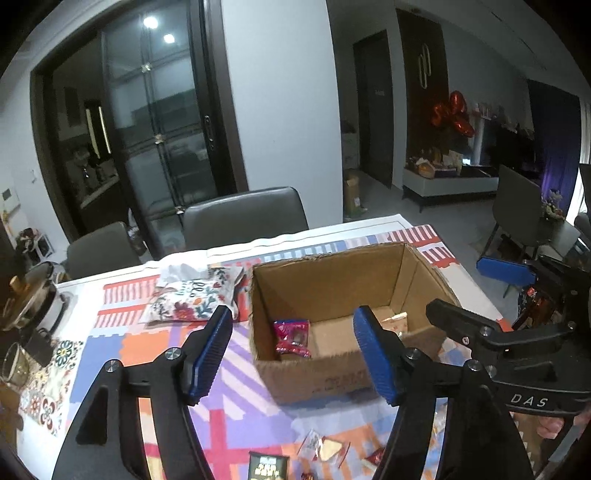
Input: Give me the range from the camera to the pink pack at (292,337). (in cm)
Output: The camera is separated from the pink pack at (292,337) by 33.2 cm.
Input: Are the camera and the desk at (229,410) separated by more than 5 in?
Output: Yes
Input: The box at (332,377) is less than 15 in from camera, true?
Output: Yes
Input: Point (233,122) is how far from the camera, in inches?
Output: The camera is separated from point (233,122) by 42.3 in.
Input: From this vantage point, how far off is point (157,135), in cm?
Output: The camera is separated from point (157,135) by 108.7 cm.
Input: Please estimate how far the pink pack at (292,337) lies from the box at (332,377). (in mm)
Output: The distance from the pink pack at (292,337) to the box at (332,377) is 123 mm.
